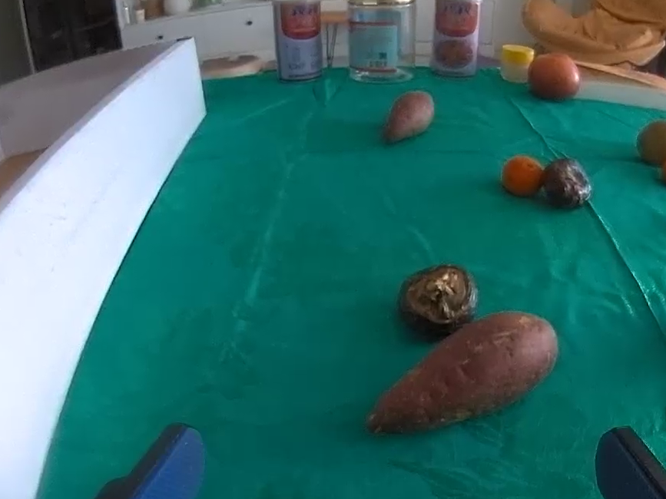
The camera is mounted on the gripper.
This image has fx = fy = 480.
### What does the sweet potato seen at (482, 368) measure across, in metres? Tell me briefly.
The sweet potato seen at (482, 368) measures 0.03m across.

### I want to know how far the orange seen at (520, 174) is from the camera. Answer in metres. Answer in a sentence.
The orange seen at (520, 174) has a depth from the camera of 0.34m.

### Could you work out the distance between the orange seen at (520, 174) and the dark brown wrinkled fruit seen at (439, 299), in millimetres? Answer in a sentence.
Measured point to point, the orange seen at (520, 174) and the dark brown wrinkled fruit seen at (439, 299) are 161mm apart.

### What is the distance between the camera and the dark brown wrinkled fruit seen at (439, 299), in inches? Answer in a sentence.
From the viewpoint of this photo, the dark brown wrinkled fruit seen at (439, 299) is 9in away.

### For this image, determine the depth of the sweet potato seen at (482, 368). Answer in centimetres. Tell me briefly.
The sweet potato seen at (482, 368) sits 18cm from the camera.

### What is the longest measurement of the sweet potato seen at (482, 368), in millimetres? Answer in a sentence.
A ruler laid along the sweet potato seen at (482, 368) would read about 83mm.

